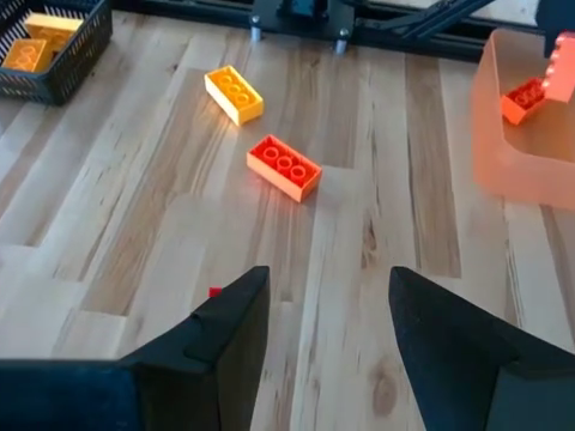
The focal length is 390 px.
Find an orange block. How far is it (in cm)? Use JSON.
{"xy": [278, 162], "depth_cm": 36.0}
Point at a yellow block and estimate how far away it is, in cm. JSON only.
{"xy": [54, 29], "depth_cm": 42.8}
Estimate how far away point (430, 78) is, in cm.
47.6
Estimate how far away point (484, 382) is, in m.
0.064
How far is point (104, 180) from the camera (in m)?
0.361
